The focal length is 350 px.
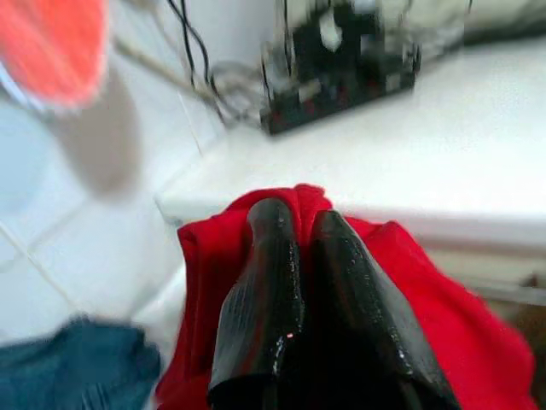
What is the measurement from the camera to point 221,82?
59.3 cm

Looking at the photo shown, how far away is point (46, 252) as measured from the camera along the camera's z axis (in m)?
0.338

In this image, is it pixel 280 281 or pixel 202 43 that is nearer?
pixel 280 281

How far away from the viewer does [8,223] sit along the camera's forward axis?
1.014ft

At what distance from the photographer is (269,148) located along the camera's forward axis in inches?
23.10

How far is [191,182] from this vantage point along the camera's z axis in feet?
1.701

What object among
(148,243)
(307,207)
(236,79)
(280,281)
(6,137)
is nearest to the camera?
(280,281)

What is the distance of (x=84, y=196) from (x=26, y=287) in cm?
10.3

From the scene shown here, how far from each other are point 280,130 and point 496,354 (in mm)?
536

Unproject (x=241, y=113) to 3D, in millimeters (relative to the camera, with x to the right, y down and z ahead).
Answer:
(-59, -162, 640)

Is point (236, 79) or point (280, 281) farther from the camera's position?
point (236, 79)

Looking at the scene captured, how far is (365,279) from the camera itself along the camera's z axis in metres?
0.062

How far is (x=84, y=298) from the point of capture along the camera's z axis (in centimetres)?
37.5

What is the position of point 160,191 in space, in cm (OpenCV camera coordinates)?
(-15.3, -1.2, 47.2)

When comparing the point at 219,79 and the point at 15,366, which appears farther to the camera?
the point at 219,79

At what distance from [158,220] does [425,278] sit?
16.24 inches

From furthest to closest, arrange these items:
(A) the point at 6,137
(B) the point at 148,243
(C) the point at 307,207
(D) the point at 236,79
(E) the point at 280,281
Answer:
(D) the point at 236,79
(B) the point at 148,243
(A) the point at 6,137
(C) the point at 307,207
(E) the point at 280,281

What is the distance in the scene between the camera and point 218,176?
55.3 cm

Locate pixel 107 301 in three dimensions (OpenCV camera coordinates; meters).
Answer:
(-0.192, 0.116, 0.398)

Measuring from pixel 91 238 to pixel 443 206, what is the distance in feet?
1.240

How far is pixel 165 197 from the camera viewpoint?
47.8 cm

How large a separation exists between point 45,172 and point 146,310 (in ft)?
0.698

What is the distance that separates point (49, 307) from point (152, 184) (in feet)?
0.608
